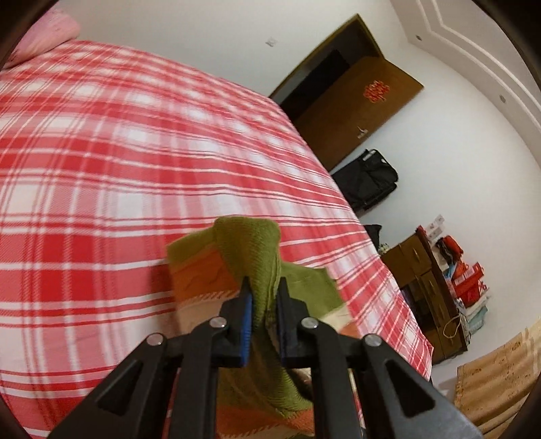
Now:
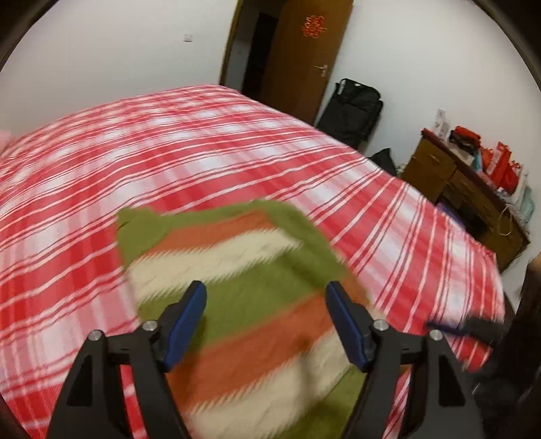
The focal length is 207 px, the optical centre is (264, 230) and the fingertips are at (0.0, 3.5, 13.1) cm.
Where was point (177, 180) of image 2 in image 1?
[268, 215]
